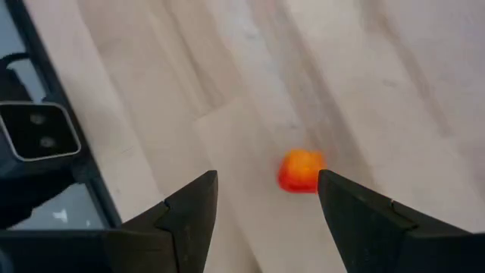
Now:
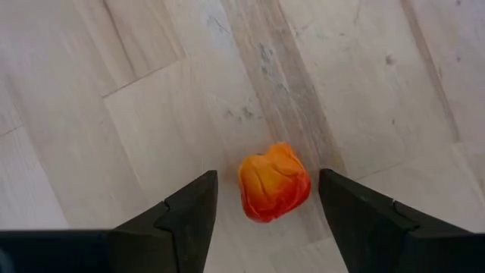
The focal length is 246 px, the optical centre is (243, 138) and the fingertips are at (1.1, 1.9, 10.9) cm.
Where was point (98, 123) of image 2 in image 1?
[189, 138]
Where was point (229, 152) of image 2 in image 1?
[281, 151]
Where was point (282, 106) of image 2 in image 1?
[316, 119]
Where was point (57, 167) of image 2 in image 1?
[163, 168]
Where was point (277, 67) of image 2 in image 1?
[311, 93]
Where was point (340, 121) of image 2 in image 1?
[357, 126]
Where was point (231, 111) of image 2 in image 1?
[281, 125]
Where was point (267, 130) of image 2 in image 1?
[307, 135]
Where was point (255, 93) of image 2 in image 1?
[296, 113]
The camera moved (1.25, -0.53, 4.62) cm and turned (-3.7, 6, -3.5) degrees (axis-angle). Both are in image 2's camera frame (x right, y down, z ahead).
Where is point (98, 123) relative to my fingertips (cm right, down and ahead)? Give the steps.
Match in image 1: (189, 138)
Lens distortion: small
Corrected for the turn = (189, 138) rotated by (3.7, -6, 3.5) degrees = (162, 118)
Shift in x = 162 - 98 = 64 px
Pixels from centre = 162 - 243 = -81 px
Depth = (focal length · move right - pixels from centre · move ahead) / shift = (246 · 1.25 - (-81) · 4.62) / 64 = (307.5 - (-374.22)) / 64 = 681.72 / 64 = 10.7 cm
Right of the camera = (x - centre x) · depth / focal length = (98 - 243) · 10.7 / 246 = -6.3 cm
Down from the camera = (y - centre y) · depth / focal length = (123 - 138) · 10.7 / 246 = -0.7 cm
From the fingertips = (right, down, depth) - fingertips = (-6.3, -0.7, 10.7) - (1.1, 1.9, 10.9) = (-7.4, -2.6, -0.2) cm
Between the fingers? no
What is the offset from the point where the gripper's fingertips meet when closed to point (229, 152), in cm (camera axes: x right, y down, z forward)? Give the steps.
Match in image 1: (281, 151)
Lens distortion: small
Corrected for the turn = (281, 151) rotated by (3.7, -6, 3.5) degrees = (255, 137)
Shift in x = 255 - 229 = 26 px
Pixels from centre = 255 - 243 = 12 px
Depth = (focal length · move right - pixels from centre · move ahead) / shift = (246 · 1.25 - 12 · 4.62) / 26 = (307.5 - 55.44) / 26 = 252.06 / 26 = 9.7 cm
Right of the camera = (x - centre x) · depth / focal length = (229 - 243) · 9.7 / 246 = -0.6 cm
Down from the camera = (y - centre y) · depth / focal length = (152 - 138) · 9.7 / 246 = 0.6 cm
From the fingertips = (right, down, depth) - fingertips = (-0.6, 0.6, 9.7) - (1.1, 1.9, 10.9) = (-1.7, -1.3, -1.2) cm
Between the fingers? maybe
